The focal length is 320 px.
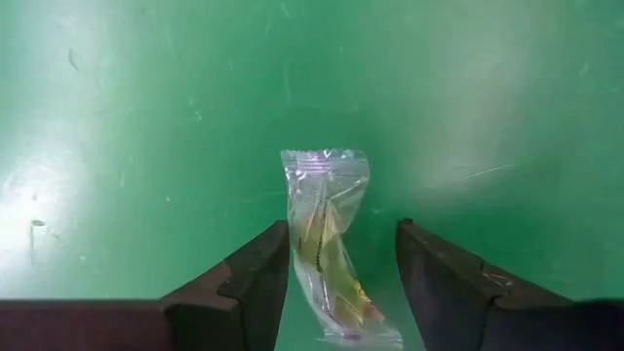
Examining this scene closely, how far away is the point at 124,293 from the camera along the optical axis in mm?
138

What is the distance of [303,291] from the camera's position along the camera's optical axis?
110 millimetres

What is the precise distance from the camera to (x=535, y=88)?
0.105m

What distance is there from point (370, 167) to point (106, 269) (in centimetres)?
12.4

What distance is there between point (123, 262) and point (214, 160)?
0.063 m

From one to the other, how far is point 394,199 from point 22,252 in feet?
0.560

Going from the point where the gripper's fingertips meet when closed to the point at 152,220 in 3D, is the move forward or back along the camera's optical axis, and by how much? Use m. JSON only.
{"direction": "forward", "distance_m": 0.024}

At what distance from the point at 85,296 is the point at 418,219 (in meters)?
0.150

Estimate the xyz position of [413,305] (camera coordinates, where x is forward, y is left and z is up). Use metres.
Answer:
(0.092, -0.029, -0.037)

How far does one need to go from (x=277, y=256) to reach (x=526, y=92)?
0.098 metres

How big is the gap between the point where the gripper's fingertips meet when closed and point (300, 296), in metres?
0.030

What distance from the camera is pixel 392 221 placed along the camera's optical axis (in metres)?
0.117

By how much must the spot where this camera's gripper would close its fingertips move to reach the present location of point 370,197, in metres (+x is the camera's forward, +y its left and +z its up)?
(0.007, -0.011, 0.012)

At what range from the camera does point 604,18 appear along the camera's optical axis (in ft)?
0.328

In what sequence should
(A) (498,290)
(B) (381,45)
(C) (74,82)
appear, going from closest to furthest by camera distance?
(A) (498,290), (B) (381,45), (C) (74,82)

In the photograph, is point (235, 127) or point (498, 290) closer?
point (498, 290)

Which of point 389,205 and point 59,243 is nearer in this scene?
point 389,205

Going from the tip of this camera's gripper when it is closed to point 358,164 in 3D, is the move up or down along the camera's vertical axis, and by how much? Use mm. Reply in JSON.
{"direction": "up", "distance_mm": 24}

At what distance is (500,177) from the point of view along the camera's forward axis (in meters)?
0.109

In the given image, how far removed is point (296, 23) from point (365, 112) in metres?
0.042

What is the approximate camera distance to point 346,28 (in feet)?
0.375

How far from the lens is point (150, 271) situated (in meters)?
0.136

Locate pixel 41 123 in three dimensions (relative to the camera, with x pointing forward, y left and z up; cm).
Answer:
(13.9, 12.2, 2.5)

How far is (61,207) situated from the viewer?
0.141 meters

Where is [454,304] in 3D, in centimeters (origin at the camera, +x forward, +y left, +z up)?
(6.9, -3.1, -2.8)

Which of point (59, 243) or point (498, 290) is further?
point (59, 243)

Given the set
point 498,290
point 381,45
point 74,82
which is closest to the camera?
point 498,290
